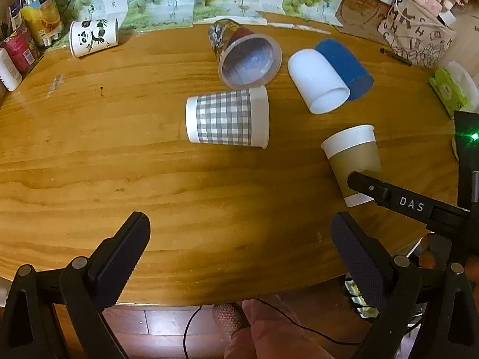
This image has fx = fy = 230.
Since the patterned bag seen at x=411, y=30 won't move, the frosted white cup seen at x=323, y=90 must go to the right in the image to meet it.
Horizontal move in the image needed to bring the blue cup seen at x=353, y=73 to the paper cup seen at x=234, y=117: left.
the paper cup seen at x=234, y=117 is the destination; in depth from the camera, the patterned bag seen at x=411, y=30 goes closer
Considering only the image's vertical axis, the way the patterned bag seen at x=411, y=30 lies from the frosted white cup seen at x=323, y=90 is up.
The paper cup seen at x=234, y=117 is the target; the vertical direction the patterned bag seen at x=411, y=30 needs to travel in the image is down.
